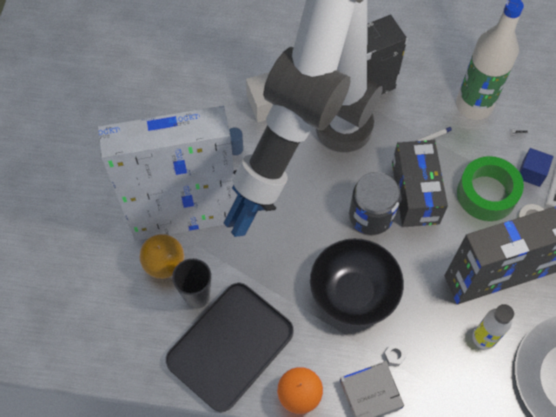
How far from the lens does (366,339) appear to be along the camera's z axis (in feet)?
4.629

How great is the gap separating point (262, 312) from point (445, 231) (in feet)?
1.224

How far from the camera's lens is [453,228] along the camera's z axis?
1.503m

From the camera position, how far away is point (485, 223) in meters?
1.507

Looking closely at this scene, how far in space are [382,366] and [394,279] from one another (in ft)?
0.516

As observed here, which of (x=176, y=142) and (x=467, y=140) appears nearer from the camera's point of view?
(x=176, y=142)

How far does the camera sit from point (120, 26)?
1703mm

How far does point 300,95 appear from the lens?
1108mm

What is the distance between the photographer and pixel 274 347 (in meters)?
1.402

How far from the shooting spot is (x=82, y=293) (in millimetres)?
1447

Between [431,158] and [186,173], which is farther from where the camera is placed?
[431,158]

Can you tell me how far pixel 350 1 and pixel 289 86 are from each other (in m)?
0.139

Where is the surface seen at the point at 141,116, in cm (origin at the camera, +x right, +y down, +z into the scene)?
(-27.3, -18.3, 160.7)

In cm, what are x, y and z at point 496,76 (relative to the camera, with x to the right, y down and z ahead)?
(39.9, -24.0, 147.2)

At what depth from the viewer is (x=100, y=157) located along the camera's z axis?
61.68 inches

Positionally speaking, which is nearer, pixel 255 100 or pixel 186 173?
pixel 186 173

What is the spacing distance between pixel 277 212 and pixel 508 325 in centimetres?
46.6
